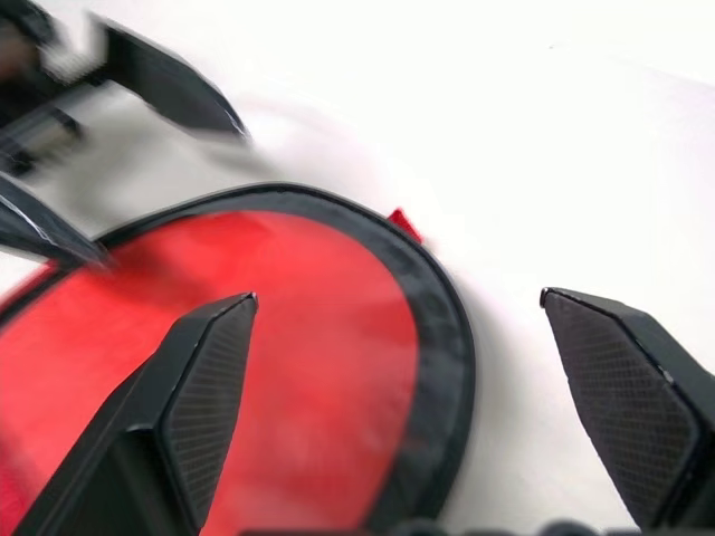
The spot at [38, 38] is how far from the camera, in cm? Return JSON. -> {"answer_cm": 20.0}
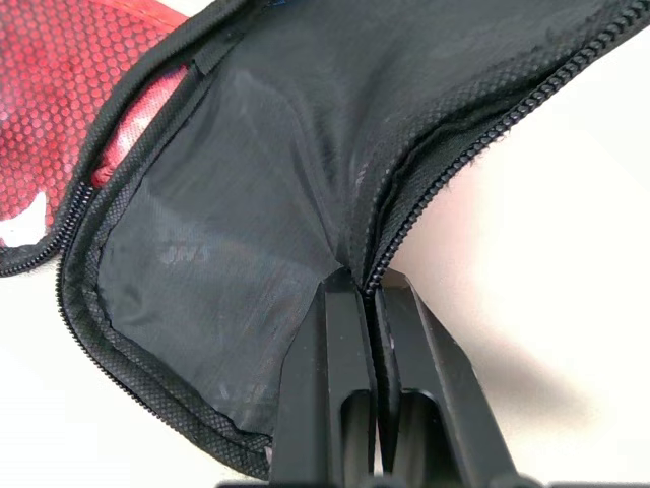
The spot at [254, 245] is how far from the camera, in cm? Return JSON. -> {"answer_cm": 11.5}
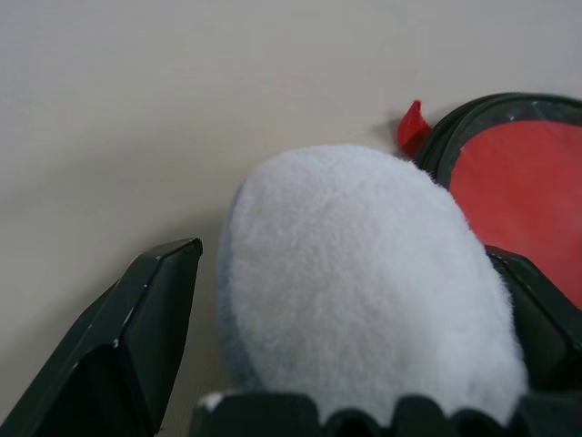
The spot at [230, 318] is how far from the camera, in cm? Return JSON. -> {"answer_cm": 6.9}
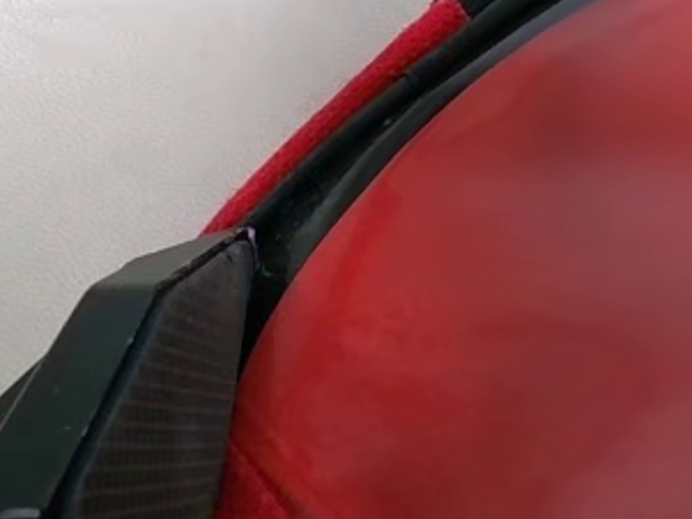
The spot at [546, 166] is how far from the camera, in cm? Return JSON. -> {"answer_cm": 10.3}
